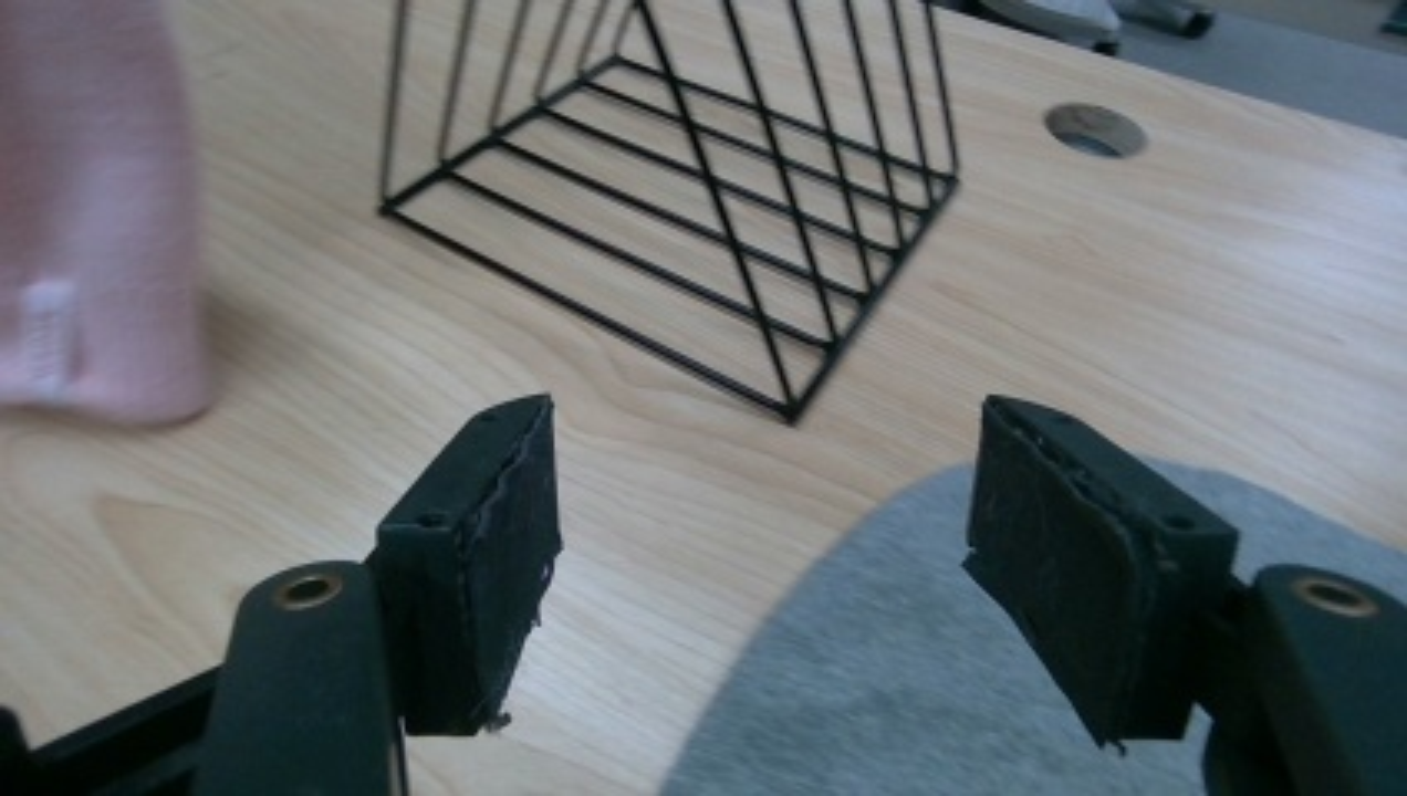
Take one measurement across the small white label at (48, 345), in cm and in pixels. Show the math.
Physical size ≈ 3.6 cm
Edge pixels: (48, 283), (48, 399)
Size in pixels = 399 - 283 = 116 px
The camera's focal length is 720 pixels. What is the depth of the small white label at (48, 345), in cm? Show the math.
Depth = focal length * physical size / size in pixels = 720 * 3.6 / 116 = 22.3 cm
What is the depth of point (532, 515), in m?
0.089
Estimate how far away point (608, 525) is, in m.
0.209
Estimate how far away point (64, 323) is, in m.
0.214
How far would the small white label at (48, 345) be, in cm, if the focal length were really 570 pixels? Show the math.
Depth = focal length * physical size / size in pixels = 570 * 3.6 / 116 = 17.7 cm
